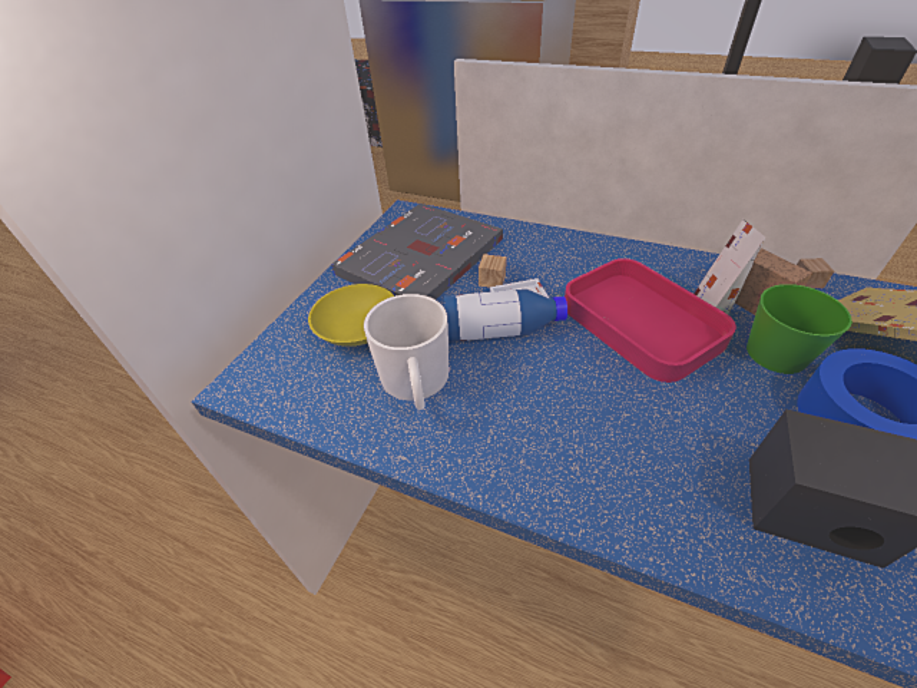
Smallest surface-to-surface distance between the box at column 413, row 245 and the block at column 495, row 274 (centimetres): 2
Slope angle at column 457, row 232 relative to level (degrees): 0
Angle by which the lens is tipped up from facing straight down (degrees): 45
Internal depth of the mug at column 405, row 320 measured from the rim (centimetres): 8
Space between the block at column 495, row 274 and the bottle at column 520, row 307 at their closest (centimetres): 6
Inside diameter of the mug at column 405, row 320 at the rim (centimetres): 8
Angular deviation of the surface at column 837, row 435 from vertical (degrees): 90
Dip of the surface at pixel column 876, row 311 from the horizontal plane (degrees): 30
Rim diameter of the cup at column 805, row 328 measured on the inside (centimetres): 8
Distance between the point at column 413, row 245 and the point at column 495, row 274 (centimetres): 15
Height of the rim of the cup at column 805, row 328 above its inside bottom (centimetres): 7
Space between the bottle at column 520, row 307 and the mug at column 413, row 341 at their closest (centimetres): 1
